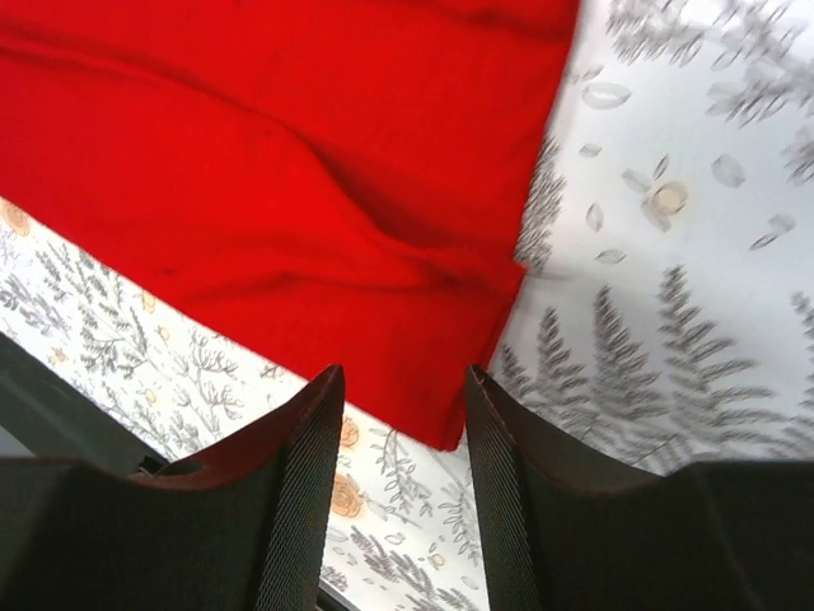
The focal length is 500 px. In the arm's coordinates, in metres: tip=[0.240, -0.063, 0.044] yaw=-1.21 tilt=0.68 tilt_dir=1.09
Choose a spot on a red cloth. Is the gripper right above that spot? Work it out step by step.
Red cloth: at (303, 171)
Going straight down, the gripper lands at: (445, 336)
Gap right in the picture: about -0.058 m
Gap up in the picture: about 0.053 m
Picture right, in the arm's axes = (cos(yaw), sin(yaw)) = (cos(-1.21), sin(-1.21)) = (0.353, -0.936)
Picture up, in the arm's axes = (-sin(yaw), cos(yaw)) = (0.936, 0.353)
Move = gap right * picture right + gap up * picture up = -0.058 * (0.353, -0.936) + 0.053 * (0.936, 0.353) = (0.029, 0.073) m
Target = tip + move = (0.240, -0.063) + (0.029, 0.073) = (0.269, 0.010) m
Length of the move = sqrt(0.029^2 + 0.073^2) = 0.079 m
Lined up (within 0.02 m)? 0.079 >= 0.02, so no
